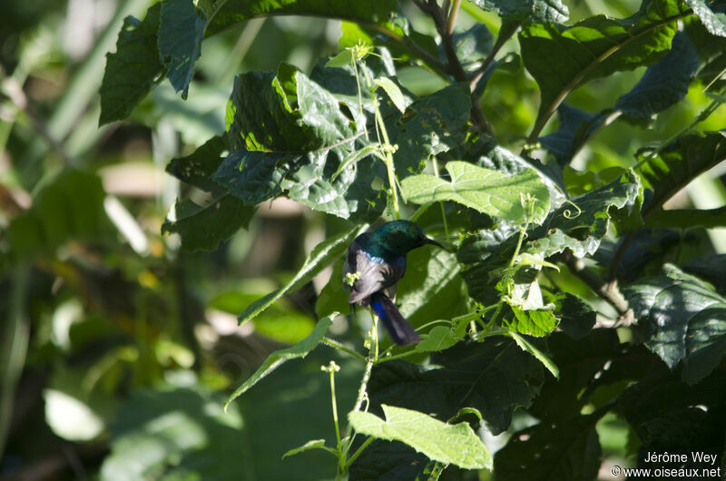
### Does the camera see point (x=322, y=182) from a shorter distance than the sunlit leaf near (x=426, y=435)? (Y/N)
N

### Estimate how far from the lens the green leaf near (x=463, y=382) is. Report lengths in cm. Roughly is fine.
62 cm

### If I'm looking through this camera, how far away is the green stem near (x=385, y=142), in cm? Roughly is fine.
61 cm

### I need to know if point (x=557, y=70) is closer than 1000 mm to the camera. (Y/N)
Y

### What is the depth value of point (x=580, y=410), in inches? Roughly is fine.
27 in

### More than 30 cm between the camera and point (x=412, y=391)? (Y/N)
Y

